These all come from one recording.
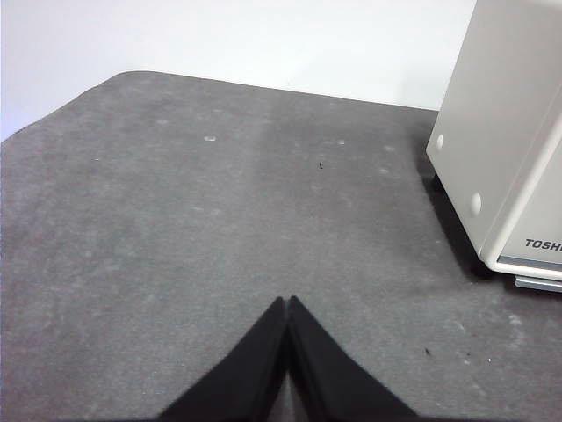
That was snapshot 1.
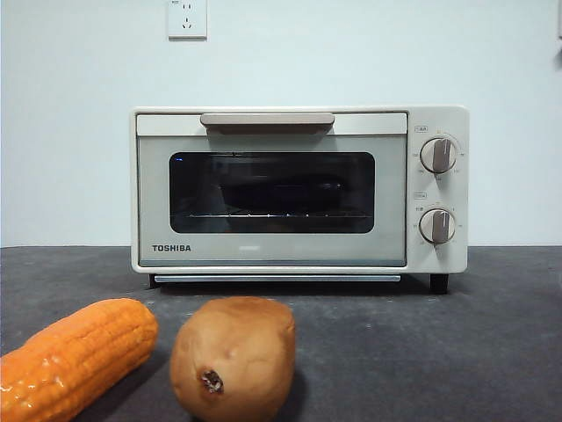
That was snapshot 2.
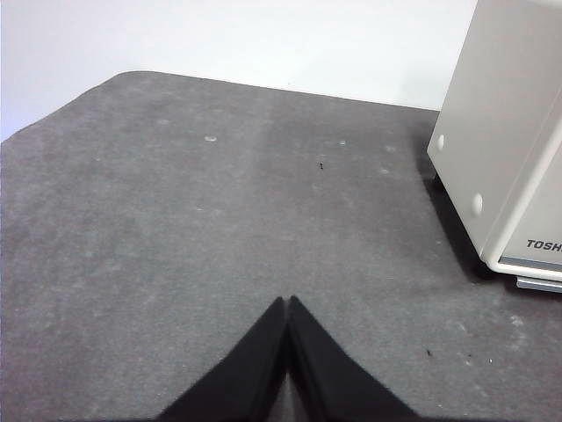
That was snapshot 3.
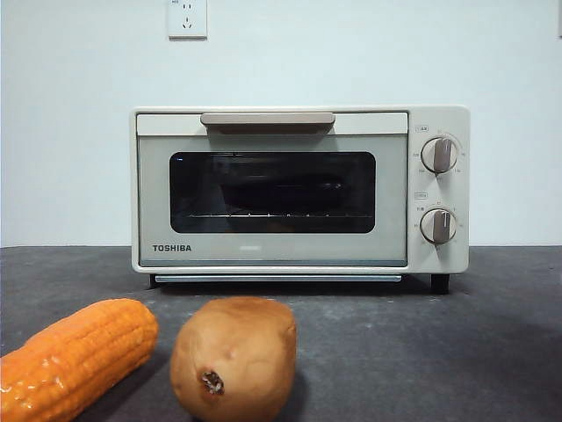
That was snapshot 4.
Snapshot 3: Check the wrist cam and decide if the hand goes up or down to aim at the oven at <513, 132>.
up

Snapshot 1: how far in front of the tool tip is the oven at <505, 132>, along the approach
192 millimeters

